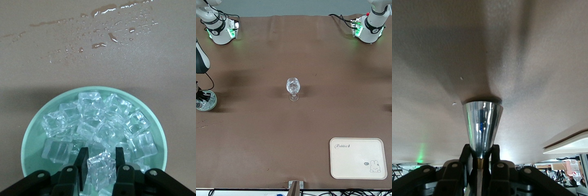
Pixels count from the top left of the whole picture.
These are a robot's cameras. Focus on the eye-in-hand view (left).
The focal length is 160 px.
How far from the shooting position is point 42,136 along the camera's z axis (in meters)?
0.163

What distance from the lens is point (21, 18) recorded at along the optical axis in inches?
7.18

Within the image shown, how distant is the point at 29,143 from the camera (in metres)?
0.152

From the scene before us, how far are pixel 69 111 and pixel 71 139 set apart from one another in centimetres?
3.0

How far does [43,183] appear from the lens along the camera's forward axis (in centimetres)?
10.7

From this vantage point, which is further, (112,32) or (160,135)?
(112,32)

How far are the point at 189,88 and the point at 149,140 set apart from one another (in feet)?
0.289

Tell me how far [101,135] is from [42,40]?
0.414 feet

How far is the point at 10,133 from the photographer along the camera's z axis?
0.657 ft

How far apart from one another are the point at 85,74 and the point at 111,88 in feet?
0.162

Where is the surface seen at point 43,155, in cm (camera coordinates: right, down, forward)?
(-5.5, 5.9, 16.6)

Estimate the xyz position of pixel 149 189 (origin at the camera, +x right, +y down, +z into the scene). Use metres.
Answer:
(0.034, 0.060, 0.101)

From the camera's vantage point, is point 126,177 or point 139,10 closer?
point 126,177

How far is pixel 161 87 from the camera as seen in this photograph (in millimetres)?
191

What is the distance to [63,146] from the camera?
0.552ft

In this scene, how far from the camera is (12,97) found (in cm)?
19.5

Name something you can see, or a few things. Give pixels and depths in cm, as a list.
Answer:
- green bowl (33,135): 15.5 cm

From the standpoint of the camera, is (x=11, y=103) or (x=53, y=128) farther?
(x=11, y=103)
